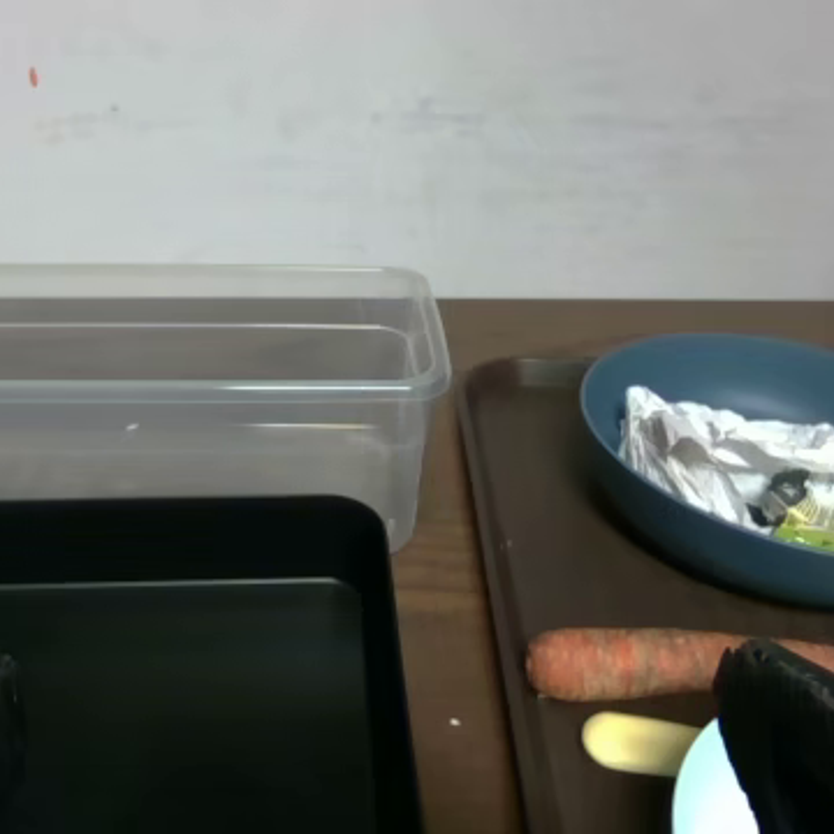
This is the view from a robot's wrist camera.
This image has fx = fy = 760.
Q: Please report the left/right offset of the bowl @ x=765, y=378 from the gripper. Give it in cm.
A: About 23.7 cm right.
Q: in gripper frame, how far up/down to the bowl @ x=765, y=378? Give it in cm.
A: Move the gripper 10.3 cm down.
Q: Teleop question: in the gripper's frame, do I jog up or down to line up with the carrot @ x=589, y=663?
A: Go down.
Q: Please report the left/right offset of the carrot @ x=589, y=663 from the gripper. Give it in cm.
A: About 8.3 cm right.
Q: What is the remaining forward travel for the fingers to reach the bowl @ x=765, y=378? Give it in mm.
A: I'd say 341 mm.
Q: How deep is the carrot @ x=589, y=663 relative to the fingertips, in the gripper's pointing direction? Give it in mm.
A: Approximately 141 mm.
